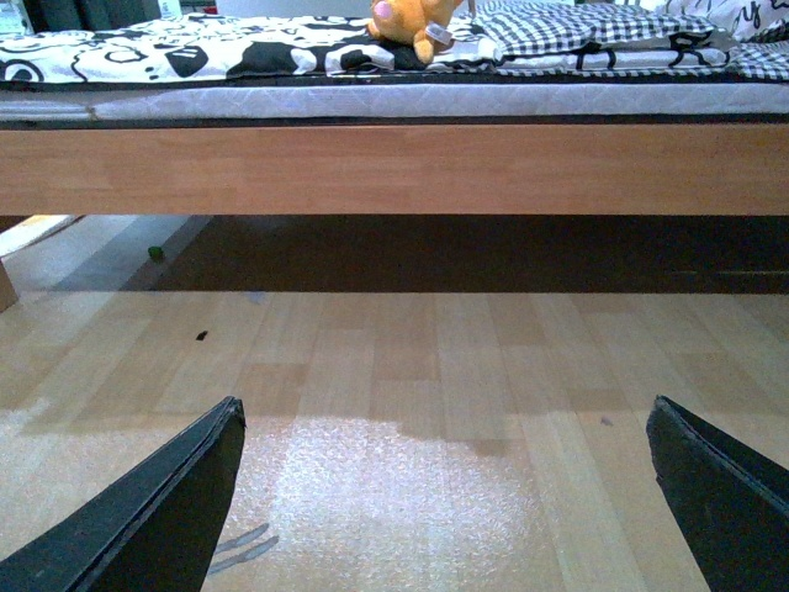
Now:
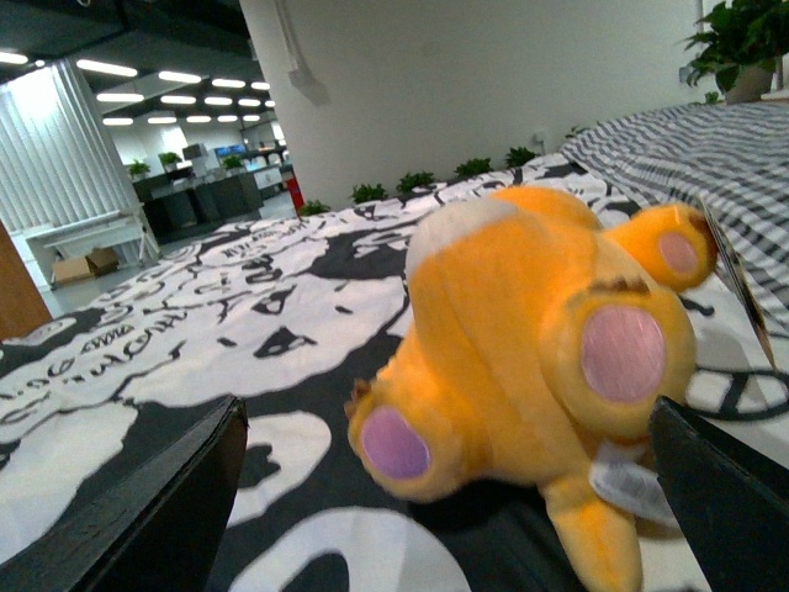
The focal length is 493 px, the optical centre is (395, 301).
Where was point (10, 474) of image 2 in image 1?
out of view
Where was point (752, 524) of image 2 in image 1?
on the gripper
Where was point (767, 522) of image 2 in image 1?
on the gripper
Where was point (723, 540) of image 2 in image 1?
on the gripper
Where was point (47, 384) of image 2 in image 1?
out of view
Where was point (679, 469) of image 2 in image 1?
on the gripper
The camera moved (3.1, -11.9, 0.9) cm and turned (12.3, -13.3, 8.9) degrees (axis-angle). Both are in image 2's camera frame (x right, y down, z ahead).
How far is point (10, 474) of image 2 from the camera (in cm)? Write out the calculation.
Same point in image 1: out of view, so can't triangulate
Depth: about 37.5 cm
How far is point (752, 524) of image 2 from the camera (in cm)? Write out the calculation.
Same point in image 1: it moves with the camera, so can't triangulate
Depth: about 7.5 cm
